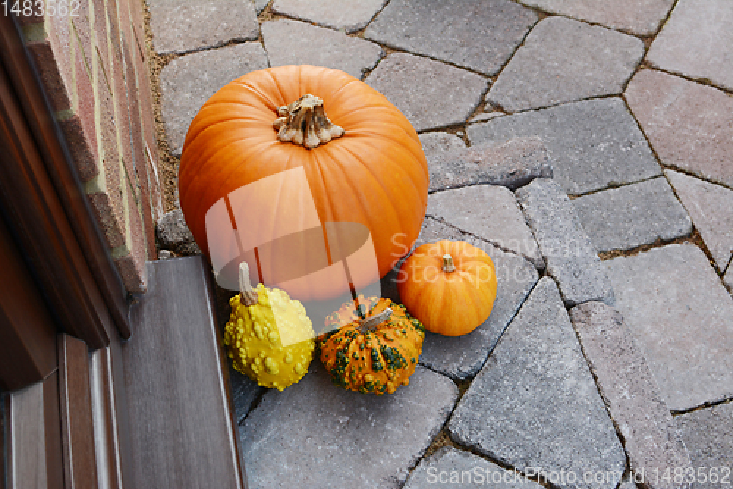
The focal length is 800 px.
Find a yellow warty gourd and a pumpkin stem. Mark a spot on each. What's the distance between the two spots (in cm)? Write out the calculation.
Yellow warty gourd: pixel (269, 335), depth ≈ 90.6 cm
Pumpkin stem: pixel (305, 124), depth ≈ 94.7 cm
Gap across the image ≈ 24.9 cm
Depth gap = 94.7 - 90.6 = 4.1 cm
Straight-line distance = √(gap across the image² + depth gap²) = √(24.9² + 4.1²) = 25.2 cm
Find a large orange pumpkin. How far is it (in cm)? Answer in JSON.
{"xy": [302, 179], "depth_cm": 93.4}
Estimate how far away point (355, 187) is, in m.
0.948
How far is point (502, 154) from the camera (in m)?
1.269
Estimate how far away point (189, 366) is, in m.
0.893
